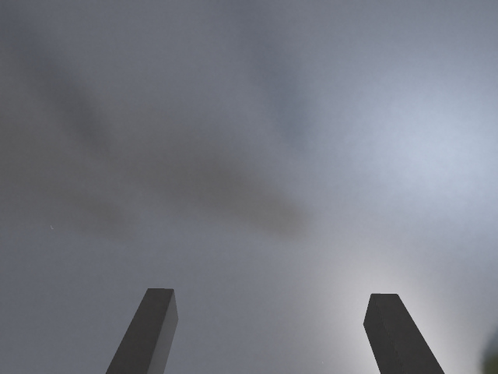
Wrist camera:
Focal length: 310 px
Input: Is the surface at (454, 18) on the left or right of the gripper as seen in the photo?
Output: My answer: right.
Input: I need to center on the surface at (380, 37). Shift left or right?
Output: Right, judging by the image.
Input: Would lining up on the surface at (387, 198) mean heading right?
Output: Yes
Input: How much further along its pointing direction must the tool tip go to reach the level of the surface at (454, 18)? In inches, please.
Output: 1.3 inches forward.
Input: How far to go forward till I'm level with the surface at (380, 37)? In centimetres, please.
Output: 3.4 centimetres forward.
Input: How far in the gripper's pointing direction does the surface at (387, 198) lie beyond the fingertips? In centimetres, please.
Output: 3.4 centimetres along the approach axis.
